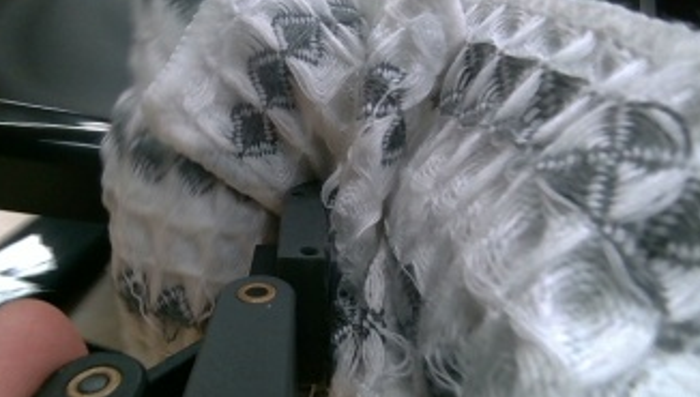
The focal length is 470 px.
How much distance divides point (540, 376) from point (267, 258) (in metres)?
0.055

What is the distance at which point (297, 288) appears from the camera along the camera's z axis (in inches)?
3.21

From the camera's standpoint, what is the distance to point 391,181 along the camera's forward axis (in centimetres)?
8.9

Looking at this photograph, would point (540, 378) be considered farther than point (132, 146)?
No

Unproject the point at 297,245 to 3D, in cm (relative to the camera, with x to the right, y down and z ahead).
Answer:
(-1.0, 0.9, 8.4)

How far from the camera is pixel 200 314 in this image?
111 mm

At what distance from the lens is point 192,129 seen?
0.098 meters

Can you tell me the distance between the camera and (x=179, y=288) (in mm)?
109

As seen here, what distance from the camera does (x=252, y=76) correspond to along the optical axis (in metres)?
0.098

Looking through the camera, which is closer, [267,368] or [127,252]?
[267,368]

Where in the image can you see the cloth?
(522, 174)

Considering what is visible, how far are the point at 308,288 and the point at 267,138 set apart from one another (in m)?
0.036

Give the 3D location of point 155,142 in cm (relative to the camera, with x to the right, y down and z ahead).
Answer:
(-4.4, -1.3, 10.3)

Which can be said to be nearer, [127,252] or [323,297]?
[323,297]

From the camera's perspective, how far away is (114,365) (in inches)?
2.31

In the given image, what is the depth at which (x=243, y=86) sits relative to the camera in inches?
3.86

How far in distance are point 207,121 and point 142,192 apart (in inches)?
0.95

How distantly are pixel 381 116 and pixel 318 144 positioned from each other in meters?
0.018
